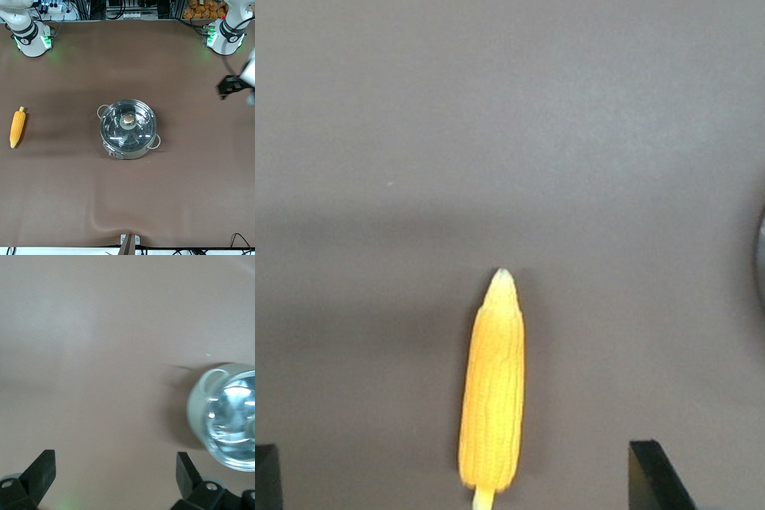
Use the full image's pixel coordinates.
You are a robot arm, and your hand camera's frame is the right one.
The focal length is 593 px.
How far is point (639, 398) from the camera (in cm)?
50.1
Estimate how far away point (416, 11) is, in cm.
47.3
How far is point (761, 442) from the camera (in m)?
0.500
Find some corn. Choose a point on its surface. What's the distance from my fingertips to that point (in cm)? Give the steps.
Where the fingertips would meet: at (456, 450), depth ≈ 16.4 cm
Corn: at (495, 394), depth ≈ 46.5 cm
Forward = object depth − fingertip depth = 46.5 − 16.4 = 30.1 cm
Right of the fingertips ≈ 1.1 cm
Down from the fingertips ≈ 6.5 cm
Total distance = √(forward² + right² + down²) = √(30.1² + 1.1² + 6.5²) = 30.8 cm
